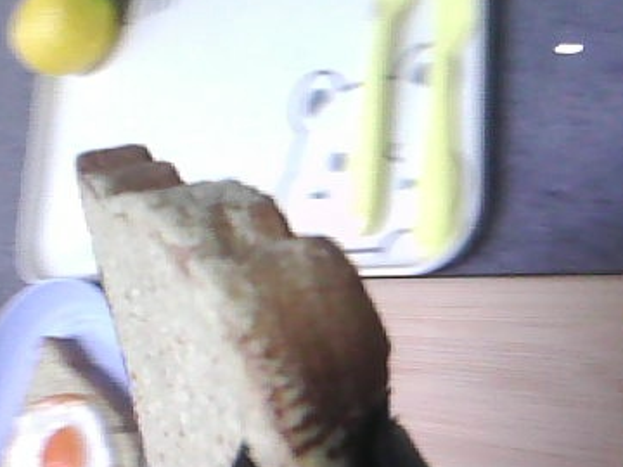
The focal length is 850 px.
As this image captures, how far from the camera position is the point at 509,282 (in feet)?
1.053

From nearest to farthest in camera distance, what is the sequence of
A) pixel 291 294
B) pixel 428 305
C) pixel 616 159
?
pixel 291 294 → pixel 616 159 → pixel 428 305

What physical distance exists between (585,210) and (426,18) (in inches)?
5.06

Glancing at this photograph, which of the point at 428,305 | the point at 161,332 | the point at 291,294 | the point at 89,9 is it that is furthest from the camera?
the point at 89,9

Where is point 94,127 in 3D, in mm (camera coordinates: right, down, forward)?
(-148, -72, 584)

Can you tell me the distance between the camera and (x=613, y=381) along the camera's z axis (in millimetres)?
285

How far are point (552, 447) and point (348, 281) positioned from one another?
218mm

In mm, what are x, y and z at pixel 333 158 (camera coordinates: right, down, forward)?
(11, -37, 421)

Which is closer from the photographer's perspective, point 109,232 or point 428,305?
point 109,232

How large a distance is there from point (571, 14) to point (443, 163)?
7.8 cm

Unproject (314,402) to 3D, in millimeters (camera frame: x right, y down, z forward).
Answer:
(0, 19, 95)

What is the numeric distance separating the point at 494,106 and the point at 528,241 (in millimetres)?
64

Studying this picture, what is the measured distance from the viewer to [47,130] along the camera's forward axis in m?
0.622

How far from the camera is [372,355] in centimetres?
10.2

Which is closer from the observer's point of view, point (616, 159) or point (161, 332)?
point (161, 332)

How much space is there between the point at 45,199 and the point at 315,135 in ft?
0.844

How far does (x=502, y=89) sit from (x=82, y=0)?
315 millimetres

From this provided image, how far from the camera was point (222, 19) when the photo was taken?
0.511 m

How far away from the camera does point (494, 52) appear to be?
1.224 ft

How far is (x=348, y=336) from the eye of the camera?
0.329ft

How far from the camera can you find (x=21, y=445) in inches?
19.31

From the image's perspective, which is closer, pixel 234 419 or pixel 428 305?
pixel 234 419

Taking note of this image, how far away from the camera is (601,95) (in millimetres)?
334
